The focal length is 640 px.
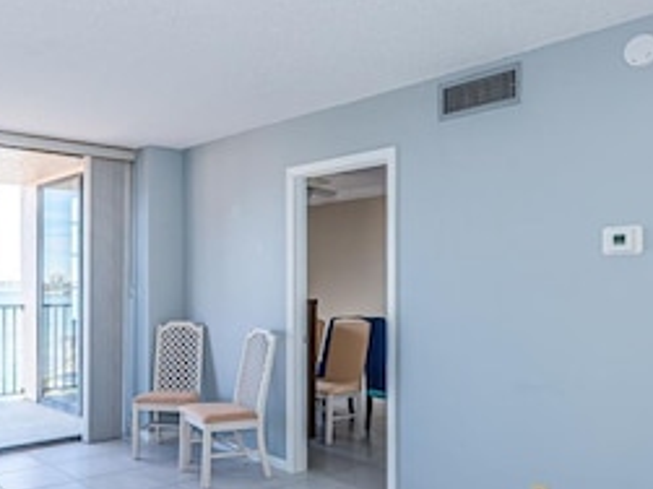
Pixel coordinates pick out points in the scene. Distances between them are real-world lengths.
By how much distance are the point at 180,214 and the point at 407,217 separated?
2311 millimetres

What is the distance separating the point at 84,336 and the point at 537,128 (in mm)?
3587

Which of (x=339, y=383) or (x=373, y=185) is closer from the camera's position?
(x=339, y=383)

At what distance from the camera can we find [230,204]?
198 inches

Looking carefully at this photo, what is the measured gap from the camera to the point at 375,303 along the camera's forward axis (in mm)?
8138

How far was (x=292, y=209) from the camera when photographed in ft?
14.9

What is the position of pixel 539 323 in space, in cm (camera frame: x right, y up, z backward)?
(97, -40, -332)

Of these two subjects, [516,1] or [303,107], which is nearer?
[516,1]

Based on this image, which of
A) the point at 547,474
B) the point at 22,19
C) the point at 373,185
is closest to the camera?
the point at 22,19

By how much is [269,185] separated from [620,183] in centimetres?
233

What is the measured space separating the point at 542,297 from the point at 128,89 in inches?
97.9

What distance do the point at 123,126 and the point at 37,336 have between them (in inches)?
103

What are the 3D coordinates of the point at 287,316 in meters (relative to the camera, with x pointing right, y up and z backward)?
(-0.32, -0.52, -4.53)

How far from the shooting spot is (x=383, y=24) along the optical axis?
118 inches

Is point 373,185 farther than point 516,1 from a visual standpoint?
Yes

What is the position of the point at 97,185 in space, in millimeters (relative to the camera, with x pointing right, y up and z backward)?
(-1936, 480, -5117)

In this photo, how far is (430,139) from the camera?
3802 mm

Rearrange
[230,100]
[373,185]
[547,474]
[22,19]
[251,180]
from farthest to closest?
[373,185] → [251,180] → [230,100] → [547,474] → [22,19]

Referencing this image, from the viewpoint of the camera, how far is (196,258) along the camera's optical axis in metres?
5.33

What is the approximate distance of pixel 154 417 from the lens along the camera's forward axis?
5130 millimetres

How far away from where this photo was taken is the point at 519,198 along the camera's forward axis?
3427mm

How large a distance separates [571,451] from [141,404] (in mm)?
2808

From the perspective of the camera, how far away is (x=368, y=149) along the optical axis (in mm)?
4098
